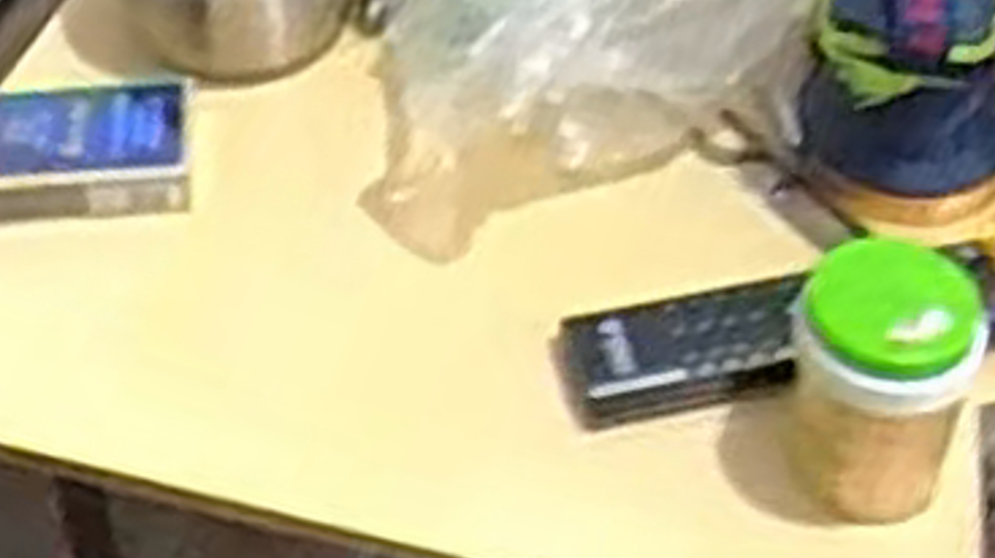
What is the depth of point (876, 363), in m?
0.588
